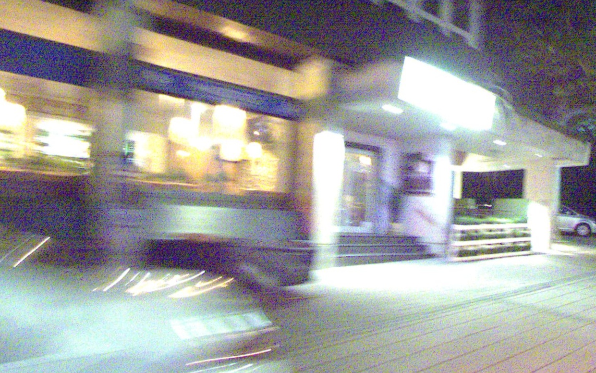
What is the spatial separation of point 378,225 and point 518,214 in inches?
174

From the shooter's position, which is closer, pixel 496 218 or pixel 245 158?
pixel 496 218

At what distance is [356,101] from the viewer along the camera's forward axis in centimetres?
873

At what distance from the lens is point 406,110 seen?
9.21 meters

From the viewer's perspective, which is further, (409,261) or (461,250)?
(461,250)

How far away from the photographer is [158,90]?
7920mm

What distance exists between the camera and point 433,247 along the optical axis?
11178 millimetres

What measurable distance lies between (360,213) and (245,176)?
5.25 meters

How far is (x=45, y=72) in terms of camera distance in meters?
6.67

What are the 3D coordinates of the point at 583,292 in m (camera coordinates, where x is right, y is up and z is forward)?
(4.67, -1.67, 7.64)

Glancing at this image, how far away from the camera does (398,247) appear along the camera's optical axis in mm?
10543

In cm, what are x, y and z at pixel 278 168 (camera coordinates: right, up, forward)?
(-41, 36, 995)

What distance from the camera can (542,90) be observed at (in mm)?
19677

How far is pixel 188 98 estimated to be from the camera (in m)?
8.49

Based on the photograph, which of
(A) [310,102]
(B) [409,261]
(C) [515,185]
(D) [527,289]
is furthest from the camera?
(C) [515,185]

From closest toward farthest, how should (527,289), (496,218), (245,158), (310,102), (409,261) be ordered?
(527,289), (310,102), (409,261), (496,218), (245,158)

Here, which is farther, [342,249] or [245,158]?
[245,158]

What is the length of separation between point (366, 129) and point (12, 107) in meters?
9.64

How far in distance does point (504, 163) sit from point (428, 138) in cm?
675

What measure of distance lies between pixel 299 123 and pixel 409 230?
4.24m

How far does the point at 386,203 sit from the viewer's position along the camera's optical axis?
12035 mm

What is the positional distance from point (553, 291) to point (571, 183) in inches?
1196

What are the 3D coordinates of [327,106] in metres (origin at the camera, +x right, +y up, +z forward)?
(0.56, 1.44, 8.94)
